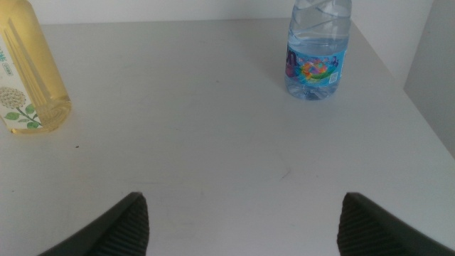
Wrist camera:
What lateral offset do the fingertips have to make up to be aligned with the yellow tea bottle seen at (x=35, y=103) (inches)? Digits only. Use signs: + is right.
-8.1
